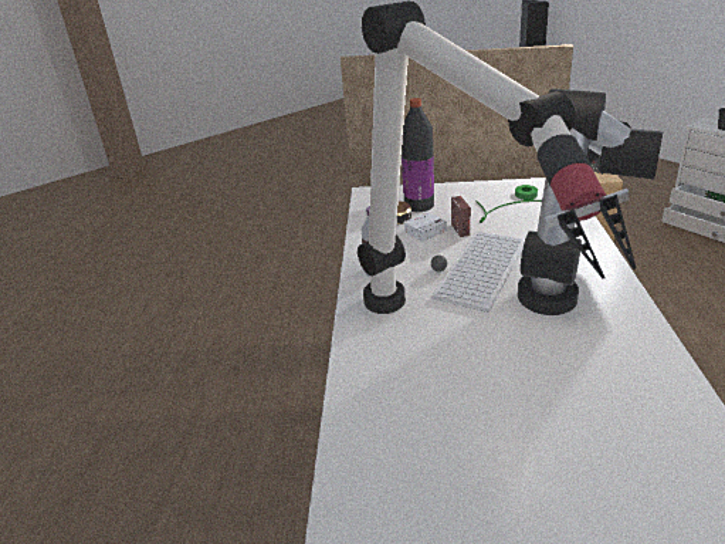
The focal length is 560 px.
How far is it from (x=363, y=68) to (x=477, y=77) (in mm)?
904

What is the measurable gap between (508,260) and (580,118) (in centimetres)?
38.6

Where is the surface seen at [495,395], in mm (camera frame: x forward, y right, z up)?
(989, 235, -213)

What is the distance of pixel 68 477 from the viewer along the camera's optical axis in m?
1.856

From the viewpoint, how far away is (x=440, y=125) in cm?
173.9

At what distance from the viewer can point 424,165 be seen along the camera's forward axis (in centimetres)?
150.0

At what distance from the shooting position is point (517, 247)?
4.420 feet

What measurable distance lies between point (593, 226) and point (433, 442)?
0.809m

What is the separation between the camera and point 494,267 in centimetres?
128.4

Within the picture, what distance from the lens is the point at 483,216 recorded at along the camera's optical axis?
1514mm

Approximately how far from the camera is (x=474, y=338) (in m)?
1.115

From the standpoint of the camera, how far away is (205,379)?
2.160 metres

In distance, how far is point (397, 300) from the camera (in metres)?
1.193

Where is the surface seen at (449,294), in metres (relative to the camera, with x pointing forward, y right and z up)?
(1.215, 0.190, -0.047)

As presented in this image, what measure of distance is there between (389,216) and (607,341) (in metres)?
0.485

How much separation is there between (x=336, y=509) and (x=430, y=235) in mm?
770

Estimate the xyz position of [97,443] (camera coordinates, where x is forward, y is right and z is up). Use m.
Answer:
(1.958, -0.857, -0.553)
